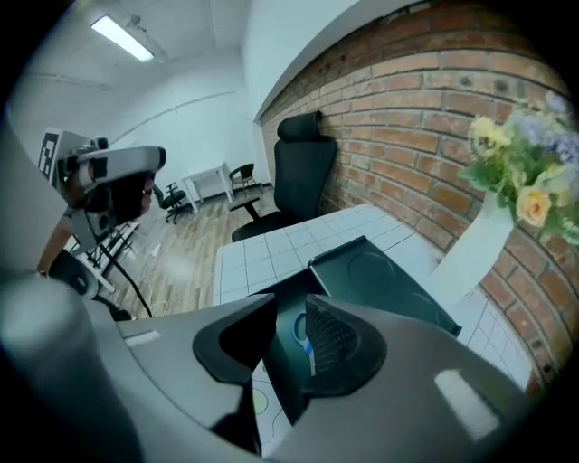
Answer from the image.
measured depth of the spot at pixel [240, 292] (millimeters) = 280
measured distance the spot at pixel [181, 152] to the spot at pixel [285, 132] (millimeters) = 2715
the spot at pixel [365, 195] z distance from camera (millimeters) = 524
